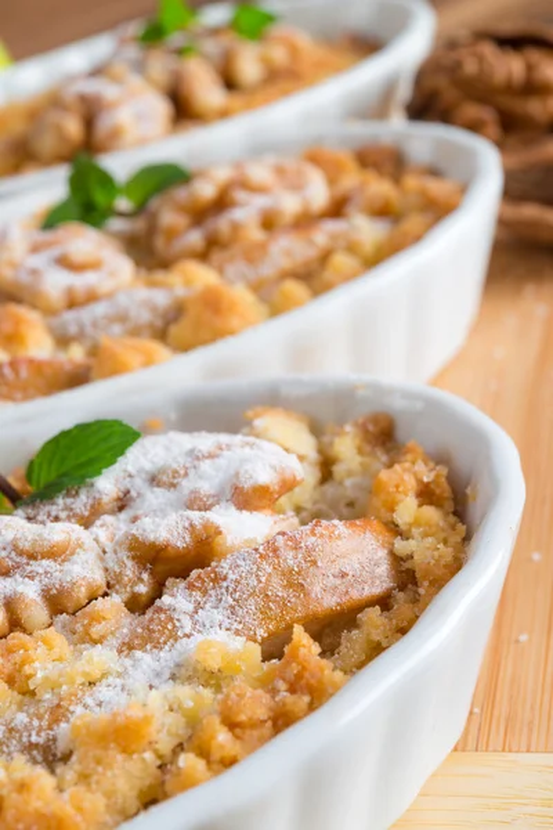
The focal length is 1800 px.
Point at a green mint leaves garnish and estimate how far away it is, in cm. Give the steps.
Position in the image: (108, 192)
Edge pixels: (46, 216), (188, 172)
Apparent size = √((188 − 46)² + (216 − 172)²) = 149 px
Physical size ≈ 3.8 cm
Distance = focal length × physical size / apparent size = 1800 × 3.8 / 149 = 45.9 cm
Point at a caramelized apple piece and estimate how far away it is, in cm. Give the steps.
Position in the image: (278, 588)
Edge pixels: (123, 638), (391, 552)
Apparent size = √((391 − 123)² + (638 − 552)²) = 281 px
Physical size ≈ 4.8 cm
Distance = focal length × physical size / apparent size = 1800 × 4.8 / 281 = 30.7 cm
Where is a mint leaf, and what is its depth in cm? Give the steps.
Position in the image: (78, 455)
Edge pixels: (29, 483), (130, 426)
Apparent size = √((130 − 29)² + (483 − 426)²) = 116 px
Physical size ≈ 2.2 cm
Distance = focal length × physical size / apparent size = 1800 × 2.2 / 116 = 34.1 cm
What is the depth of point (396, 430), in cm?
34.9
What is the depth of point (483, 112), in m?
0.49
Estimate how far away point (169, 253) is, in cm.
44.0
